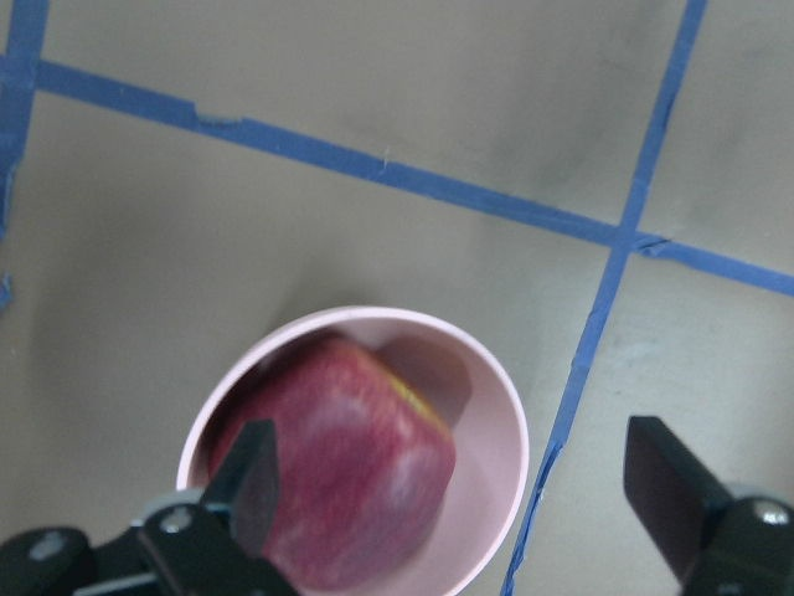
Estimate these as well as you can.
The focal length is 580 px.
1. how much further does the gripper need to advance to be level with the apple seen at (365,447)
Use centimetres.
3.7 centimetres.
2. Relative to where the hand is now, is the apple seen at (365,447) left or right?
Left.
